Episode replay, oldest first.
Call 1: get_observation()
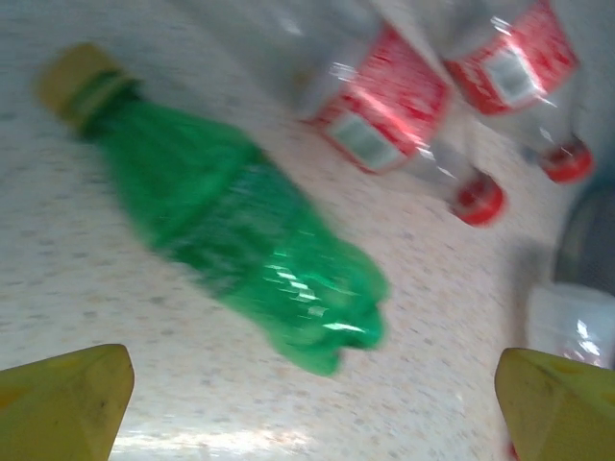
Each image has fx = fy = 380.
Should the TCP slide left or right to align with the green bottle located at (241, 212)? Left
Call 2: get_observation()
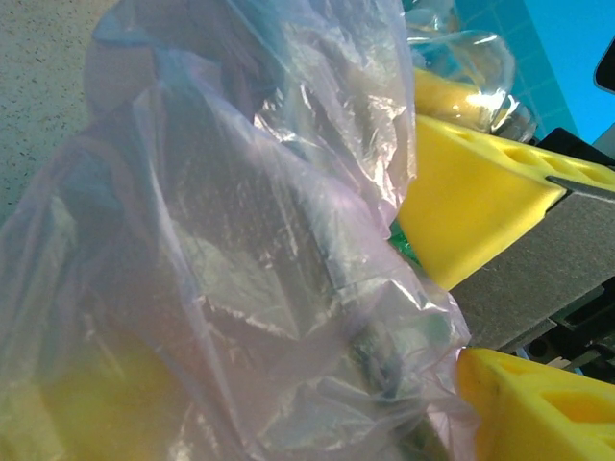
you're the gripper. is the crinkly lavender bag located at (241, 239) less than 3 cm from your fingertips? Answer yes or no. No
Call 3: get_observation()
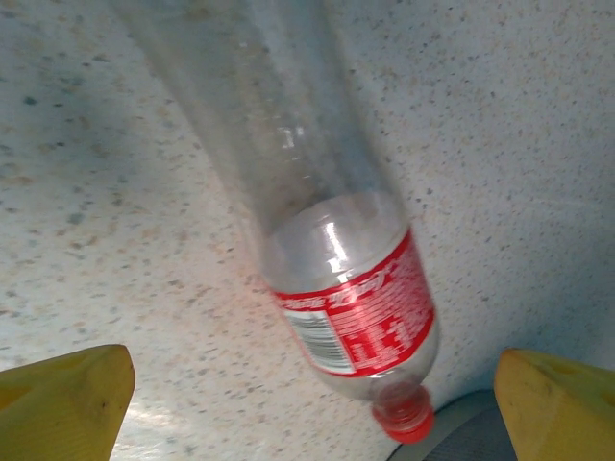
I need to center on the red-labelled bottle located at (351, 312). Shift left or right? Right
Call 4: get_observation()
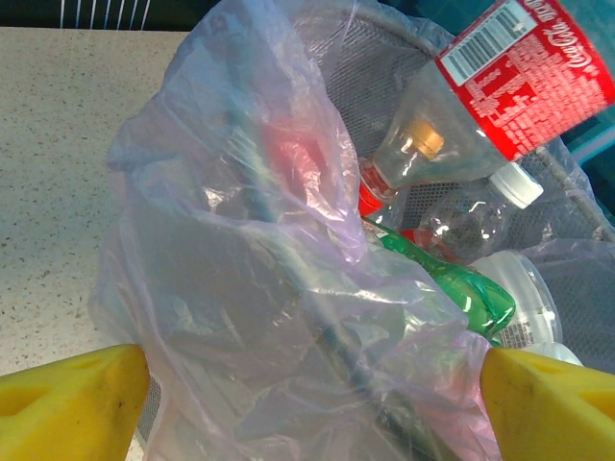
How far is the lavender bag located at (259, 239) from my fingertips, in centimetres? 3.5 cm
